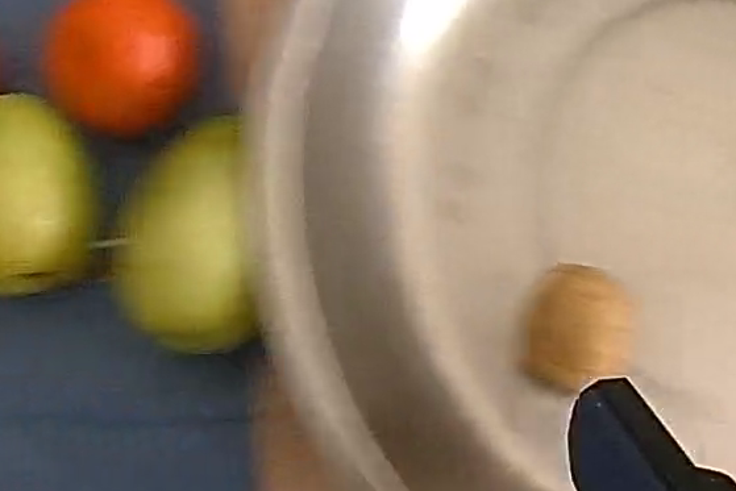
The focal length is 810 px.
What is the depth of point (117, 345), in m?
0.19
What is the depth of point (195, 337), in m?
0.16
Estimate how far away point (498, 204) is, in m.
0.18
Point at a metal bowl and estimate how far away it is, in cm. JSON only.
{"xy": [683, 29], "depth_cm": 18.8}
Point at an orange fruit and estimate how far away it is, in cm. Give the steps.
Pixel: (120, 48)
Opposite edges: (44, 57), (199, 57)
Apparent size = 199 - 44 = 155 px
Real size ≈ 3.8 cm
Distance from the camera = focal length * real size / apparent size = 810 * 3.8 / 155 = 19.9 cm
